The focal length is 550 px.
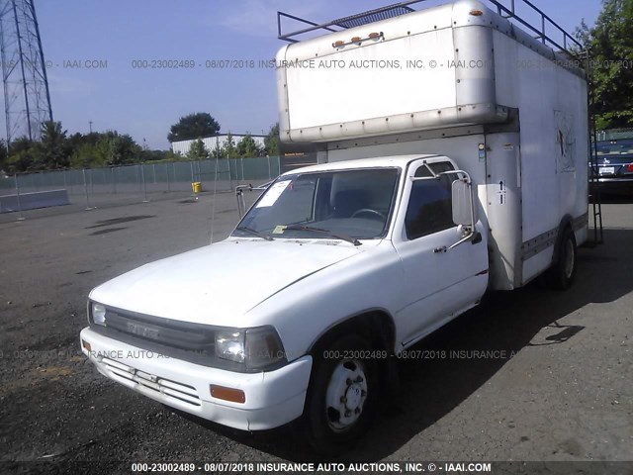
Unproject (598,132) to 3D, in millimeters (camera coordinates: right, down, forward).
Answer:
(14419, -5379, 28297)

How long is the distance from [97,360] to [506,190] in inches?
147

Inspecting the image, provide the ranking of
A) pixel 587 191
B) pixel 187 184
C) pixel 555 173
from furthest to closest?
pixel 187 184 > pixel 587 191 > pixel 555 173

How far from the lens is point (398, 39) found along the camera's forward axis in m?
5.11

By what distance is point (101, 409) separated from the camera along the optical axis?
167 inches

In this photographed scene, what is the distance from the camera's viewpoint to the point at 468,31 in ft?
15.5

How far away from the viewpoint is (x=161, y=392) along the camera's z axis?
3314mm

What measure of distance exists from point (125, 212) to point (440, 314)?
19.4 meters

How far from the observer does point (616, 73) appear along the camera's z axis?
28.5m

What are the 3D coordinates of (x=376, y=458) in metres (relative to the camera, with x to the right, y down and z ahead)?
(0.37, 1.37, 3.43)

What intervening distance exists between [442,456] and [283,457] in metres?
0.99

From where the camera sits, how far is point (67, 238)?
14484 millimetres

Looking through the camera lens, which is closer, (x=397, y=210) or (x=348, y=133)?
(x=397, y=210)

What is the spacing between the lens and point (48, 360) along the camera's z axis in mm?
5301

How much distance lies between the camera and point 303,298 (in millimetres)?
3164

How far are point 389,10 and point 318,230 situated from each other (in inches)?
106

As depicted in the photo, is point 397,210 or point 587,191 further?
point 587,191

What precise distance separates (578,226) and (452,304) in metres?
3.95

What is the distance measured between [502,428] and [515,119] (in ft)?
9.40

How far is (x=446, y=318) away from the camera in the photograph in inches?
179

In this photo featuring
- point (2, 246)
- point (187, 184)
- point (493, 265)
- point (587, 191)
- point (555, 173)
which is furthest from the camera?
point (187, 184)

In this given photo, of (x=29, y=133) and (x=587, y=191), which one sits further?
(x=29, y=133)

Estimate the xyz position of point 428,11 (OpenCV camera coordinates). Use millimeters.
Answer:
(1006, -2025, 4965)
